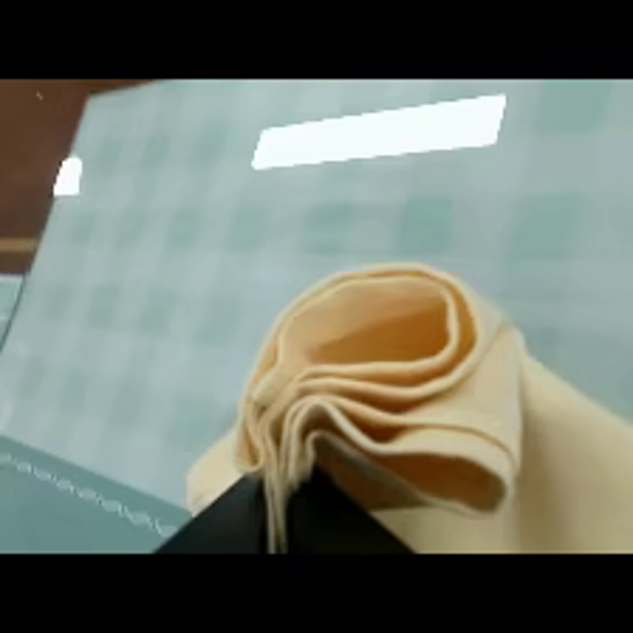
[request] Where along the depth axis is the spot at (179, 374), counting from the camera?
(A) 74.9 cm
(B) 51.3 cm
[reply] B
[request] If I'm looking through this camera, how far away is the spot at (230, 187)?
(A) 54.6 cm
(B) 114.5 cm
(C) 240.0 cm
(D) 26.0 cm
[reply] A
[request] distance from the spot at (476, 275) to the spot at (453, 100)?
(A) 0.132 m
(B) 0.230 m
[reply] A
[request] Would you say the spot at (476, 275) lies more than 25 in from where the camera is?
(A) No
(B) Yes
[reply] A
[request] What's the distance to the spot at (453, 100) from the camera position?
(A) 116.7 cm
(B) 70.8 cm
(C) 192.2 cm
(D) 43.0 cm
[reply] D
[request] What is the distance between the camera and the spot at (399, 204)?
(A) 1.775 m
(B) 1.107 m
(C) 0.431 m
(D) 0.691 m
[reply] C
